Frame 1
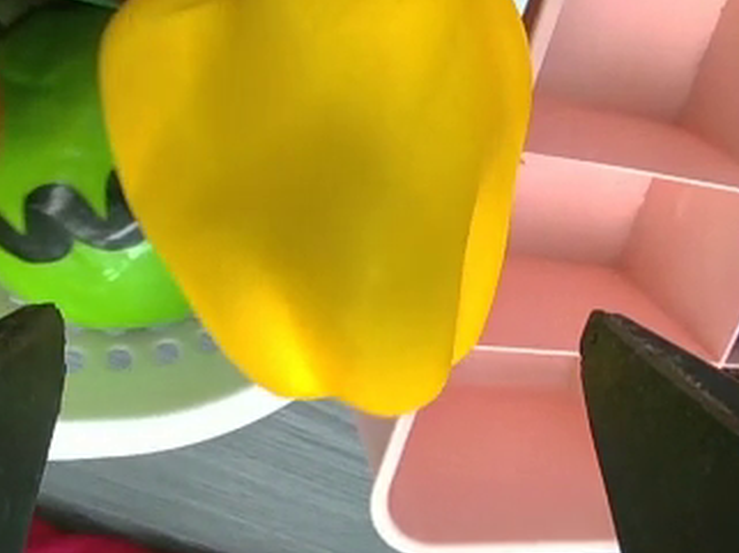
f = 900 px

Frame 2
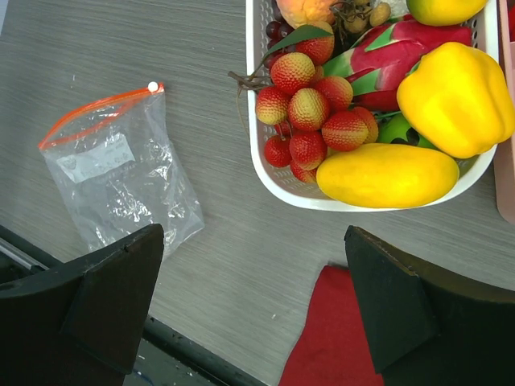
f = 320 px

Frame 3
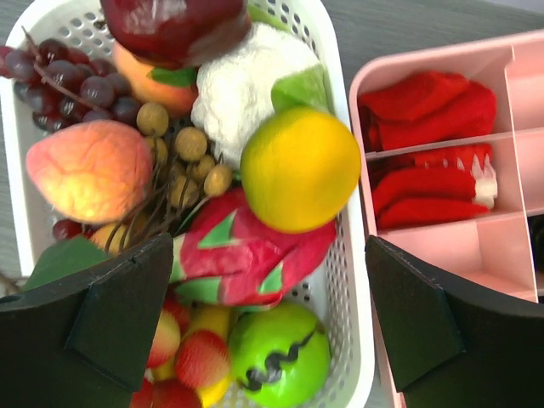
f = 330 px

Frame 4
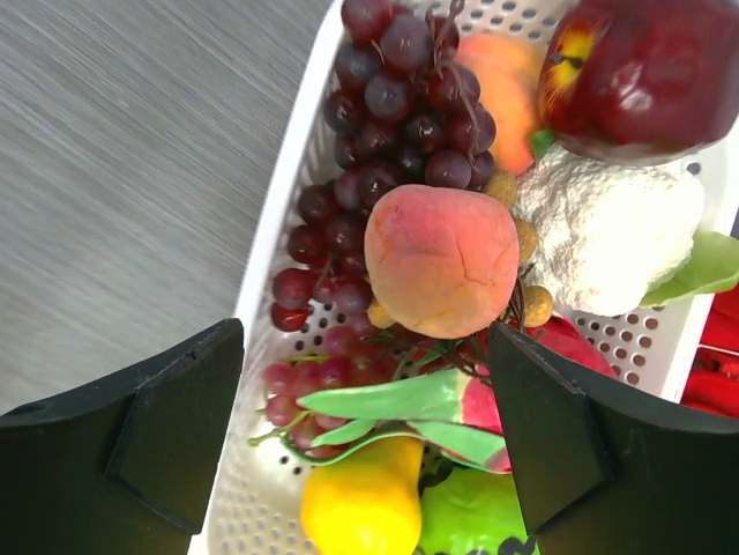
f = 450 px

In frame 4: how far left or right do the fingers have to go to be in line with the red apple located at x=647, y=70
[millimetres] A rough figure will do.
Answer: right by 106 mm
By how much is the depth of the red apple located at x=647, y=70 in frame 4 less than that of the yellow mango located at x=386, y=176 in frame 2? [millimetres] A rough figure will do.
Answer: 96 mm
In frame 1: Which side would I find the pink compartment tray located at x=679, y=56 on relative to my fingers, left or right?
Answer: right
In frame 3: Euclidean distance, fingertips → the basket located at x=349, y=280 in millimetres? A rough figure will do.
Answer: 113 mm
